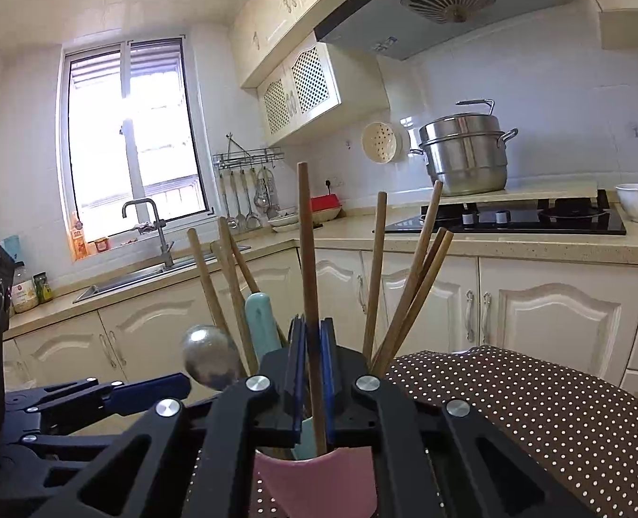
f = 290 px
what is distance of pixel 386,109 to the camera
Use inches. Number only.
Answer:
51.2
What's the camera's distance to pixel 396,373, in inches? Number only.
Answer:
13.6
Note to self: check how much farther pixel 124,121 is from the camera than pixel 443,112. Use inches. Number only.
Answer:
9.5
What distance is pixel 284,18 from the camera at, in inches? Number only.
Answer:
40.9
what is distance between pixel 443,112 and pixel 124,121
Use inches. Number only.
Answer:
68.1
